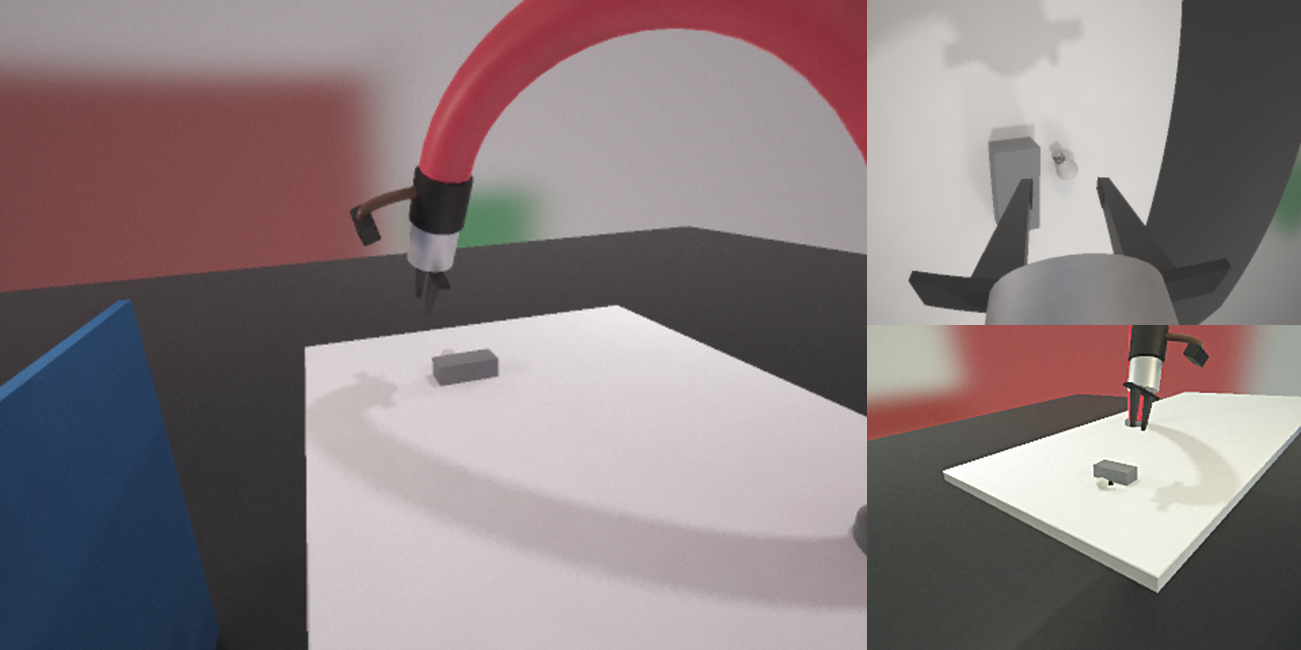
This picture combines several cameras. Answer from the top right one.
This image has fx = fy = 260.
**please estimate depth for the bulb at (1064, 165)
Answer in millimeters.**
Approximately 280 mm

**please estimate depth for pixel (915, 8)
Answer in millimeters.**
Approximately 162 mm

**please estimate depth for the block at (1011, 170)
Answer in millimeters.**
Approximately 237 mm

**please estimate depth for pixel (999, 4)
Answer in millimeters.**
Approximately 198 mm

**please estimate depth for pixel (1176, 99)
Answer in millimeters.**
Approximately 1302 mm

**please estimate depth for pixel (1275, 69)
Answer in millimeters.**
Approximately 1877 mm

